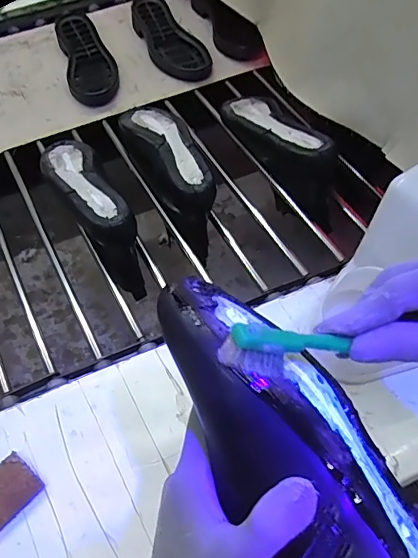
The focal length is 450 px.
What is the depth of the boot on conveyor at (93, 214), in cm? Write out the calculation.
Edge pixels: (52, 144), (146, 294)
Actual size ≈ 25.7 cm
Size in pixels = √((146 − 52)² + (294 − 144)²) = 177 px
Depth = focal length × actual size / size in pixels = 450 × 25.7 / 177 = 65.3 cm
